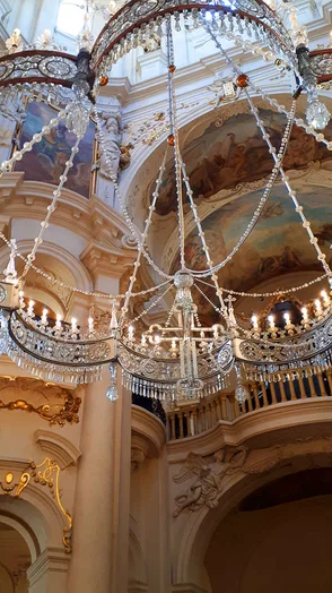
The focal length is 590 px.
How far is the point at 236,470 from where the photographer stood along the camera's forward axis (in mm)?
9221

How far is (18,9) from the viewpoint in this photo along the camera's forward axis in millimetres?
11780

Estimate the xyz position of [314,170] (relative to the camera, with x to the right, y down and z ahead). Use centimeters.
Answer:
(284, -241, 1128)

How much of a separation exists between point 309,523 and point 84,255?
686 centimetres

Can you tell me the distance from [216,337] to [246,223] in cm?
753

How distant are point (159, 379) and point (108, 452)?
2.24 meters

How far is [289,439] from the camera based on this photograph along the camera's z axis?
9183 millimetres

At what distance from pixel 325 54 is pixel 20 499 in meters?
5.60

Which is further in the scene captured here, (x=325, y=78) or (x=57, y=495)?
(x=57, y=495)

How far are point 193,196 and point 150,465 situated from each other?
17.2 feet

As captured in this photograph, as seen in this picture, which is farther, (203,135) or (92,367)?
(203,135)

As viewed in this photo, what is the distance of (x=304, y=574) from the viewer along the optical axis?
11.1 m

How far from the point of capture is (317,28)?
10584 mm

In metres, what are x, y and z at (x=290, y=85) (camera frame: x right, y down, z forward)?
(2.12, -3.57, 10.00)

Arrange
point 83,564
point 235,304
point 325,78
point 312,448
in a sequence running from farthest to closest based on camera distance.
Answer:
1. point 235,304
2. point 312,448
3. point 83,564
4. point 325,78

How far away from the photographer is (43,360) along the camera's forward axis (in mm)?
4962

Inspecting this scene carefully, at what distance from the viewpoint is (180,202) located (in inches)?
233

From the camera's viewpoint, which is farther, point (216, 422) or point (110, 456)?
point (216, 422)

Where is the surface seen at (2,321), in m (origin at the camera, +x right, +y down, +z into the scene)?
(-1.29, 0.20, 4.68)

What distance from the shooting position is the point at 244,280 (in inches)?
540

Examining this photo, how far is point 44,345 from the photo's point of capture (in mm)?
5053

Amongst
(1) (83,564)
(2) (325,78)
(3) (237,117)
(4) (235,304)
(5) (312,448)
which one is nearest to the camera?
(2) (325,78)

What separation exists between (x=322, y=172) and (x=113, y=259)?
482cm
